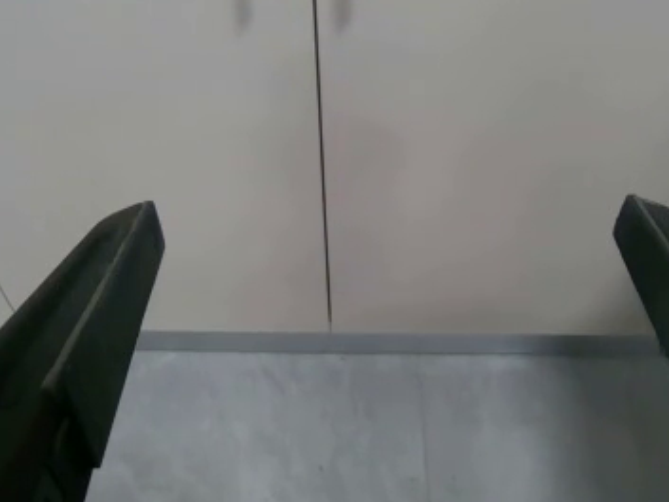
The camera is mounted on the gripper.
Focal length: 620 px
> Tell me whether the spot at pixel (x=578, y=8) is closer to the camera than the spot at pixel (x=4, y=107). (Y/N)
Y.
> Find out if the spot at pixel (x=169, y=192) is farther than 1500 millimeters from the camera
(Y/N)
N.
> Give me the depth of the cabinet doors at (x=311, y=107). In mm, please. Roughly is fine. Leave out the unit.
583
> Which has the larger depth value, the spot at pixel (x=207, y=211) or the spot at pixel (x=622, y=46)?
spot at pixel (x=207, y=211)
> How far is the spot at pixel (x=366, y=478) from me, looking through this camera, in mm? Roughly is fine. Leave out the unit.
801
> Report the depth value at the spot at pixel (x=597, y=285). In mm, please. Roughly is fine. Leave out the unit.
756
